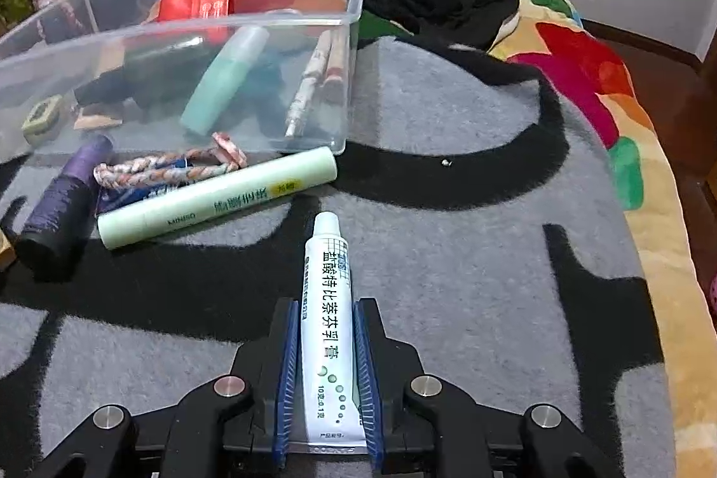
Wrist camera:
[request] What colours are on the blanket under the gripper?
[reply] The blanket under the gripper is grey and black.
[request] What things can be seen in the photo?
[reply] Cream tube, pale green tube, dark purple bottle, braided band, clear plastic box, patterned blanket
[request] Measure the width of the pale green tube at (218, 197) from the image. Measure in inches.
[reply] approximately 0.6 inches
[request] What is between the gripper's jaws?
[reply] A white tube with Chinese writing
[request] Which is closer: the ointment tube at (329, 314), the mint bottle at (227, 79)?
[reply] the ointment tube
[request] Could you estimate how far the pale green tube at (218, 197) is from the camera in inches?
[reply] approximately 6.2 inches
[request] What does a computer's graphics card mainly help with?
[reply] Drawing images on the screen
